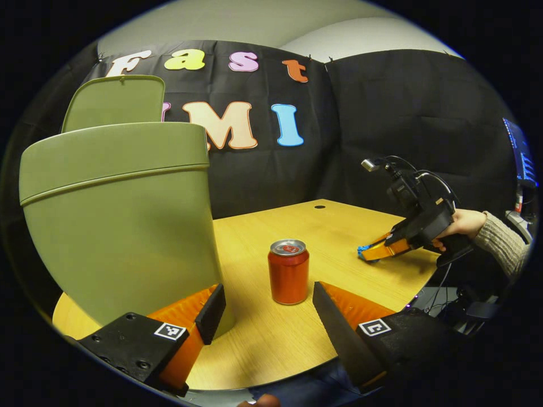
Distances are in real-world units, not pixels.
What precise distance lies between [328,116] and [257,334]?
1116 mm

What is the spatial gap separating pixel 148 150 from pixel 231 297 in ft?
0.917

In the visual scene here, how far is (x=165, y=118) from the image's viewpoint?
0.604 m

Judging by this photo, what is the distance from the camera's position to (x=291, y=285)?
22.4 cm

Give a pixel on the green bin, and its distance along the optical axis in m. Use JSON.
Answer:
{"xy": [120, 226], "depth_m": 0.096}

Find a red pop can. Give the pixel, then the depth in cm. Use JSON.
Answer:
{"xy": [289, 271], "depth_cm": 21.7}

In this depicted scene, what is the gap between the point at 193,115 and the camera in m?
0.664

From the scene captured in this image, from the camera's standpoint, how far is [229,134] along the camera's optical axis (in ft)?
2.476

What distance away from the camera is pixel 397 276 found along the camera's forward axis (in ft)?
0.837

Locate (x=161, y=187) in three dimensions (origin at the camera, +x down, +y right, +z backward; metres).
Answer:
(-0.014, -0.082, -0.115)

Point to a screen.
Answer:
(523,153)

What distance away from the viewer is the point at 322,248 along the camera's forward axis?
42.6 centimetres

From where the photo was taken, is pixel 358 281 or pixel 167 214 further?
pixel 358 281

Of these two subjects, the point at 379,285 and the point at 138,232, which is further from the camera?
the point at 379,285

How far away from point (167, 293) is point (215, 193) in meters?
0.671

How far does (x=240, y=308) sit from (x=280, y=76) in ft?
3.952

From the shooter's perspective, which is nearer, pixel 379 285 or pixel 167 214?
pixel 167 214

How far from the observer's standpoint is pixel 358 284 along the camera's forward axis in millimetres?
264

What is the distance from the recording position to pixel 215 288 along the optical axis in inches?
5.01

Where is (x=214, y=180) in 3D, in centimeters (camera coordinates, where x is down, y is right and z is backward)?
(-11.8, -25.2, -75.2)
